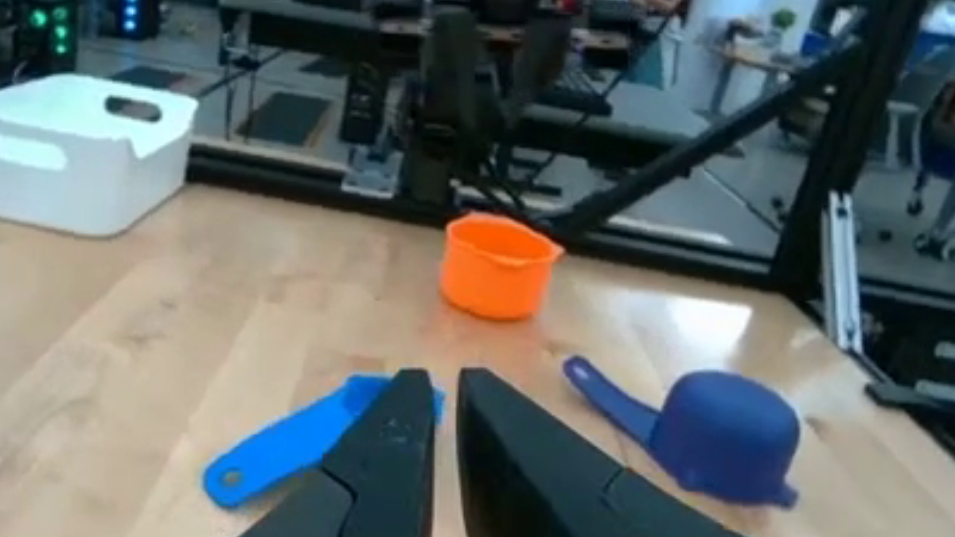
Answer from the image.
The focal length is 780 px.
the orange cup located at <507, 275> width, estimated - 8.0 centimeters
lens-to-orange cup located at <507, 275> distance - 56.3 centimeters
